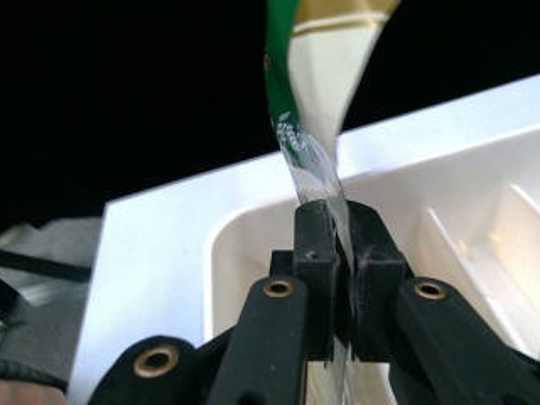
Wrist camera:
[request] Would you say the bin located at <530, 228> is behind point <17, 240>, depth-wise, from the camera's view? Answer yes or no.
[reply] No.
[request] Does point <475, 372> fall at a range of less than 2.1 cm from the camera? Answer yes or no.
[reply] No.
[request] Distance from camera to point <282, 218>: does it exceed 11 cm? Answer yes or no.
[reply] Yes.
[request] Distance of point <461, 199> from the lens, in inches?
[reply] 8 in.
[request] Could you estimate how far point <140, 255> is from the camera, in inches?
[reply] 13 in.
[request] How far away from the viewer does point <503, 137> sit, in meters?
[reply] 0.19 m.
